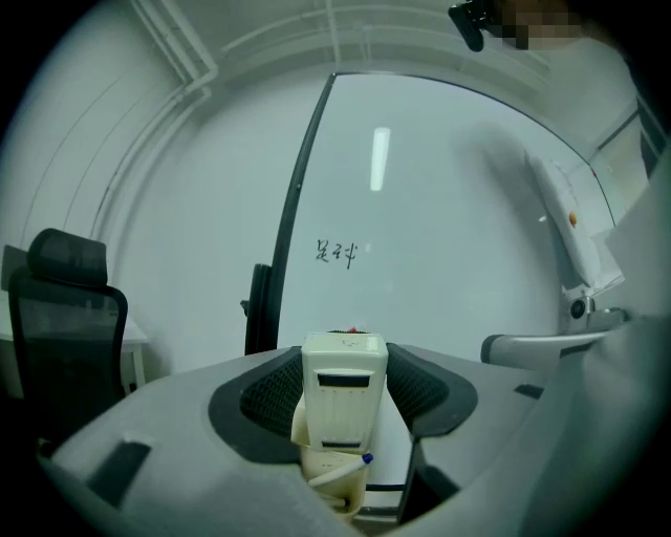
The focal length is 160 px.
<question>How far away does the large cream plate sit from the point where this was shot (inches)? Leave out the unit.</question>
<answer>not in this picture</answer>
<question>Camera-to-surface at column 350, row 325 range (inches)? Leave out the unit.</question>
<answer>6.4</answer>
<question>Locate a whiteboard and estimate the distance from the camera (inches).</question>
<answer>column 441, row 242, 6.6 in</answer>
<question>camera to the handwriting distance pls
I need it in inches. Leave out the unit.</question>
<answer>7.1</answer>
